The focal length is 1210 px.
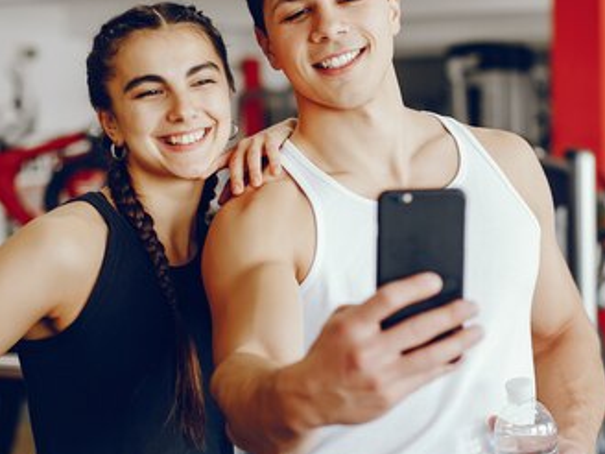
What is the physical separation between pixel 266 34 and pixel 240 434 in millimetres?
482

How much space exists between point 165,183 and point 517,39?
12440 millimetres

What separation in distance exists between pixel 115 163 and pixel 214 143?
16cm

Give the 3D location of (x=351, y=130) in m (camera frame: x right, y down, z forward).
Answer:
(0.05, -0.10, 1.32)

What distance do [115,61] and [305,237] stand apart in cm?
51

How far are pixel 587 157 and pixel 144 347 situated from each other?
9.44 ft

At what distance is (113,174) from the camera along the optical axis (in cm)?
164

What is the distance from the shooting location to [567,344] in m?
1.44

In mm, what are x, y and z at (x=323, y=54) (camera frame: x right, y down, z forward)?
(22, -179, 1270)

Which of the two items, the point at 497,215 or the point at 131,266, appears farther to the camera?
the point at 131,266

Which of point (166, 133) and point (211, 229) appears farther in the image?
point (166, 133)

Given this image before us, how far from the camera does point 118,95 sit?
1611mm

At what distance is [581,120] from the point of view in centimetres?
777

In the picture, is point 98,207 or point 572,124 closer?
point 98,207

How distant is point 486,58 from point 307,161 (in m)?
10.3

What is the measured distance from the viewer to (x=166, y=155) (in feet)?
5.23

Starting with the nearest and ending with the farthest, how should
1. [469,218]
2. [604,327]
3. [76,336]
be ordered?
1. [469,218]
2. [76,336]
3. [604,327]

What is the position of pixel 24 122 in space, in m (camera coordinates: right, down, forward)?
(-2.57, -0.96, 11.31)

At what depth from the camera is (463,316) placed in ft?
3.04

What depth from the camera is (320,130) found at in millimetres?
1334

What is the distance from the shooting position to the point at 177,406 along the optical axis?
1526 mm

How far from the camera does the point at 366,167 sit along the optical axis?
1.30m

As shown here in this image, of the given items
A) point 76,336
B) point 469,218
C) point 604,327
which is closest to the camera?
point 469,218
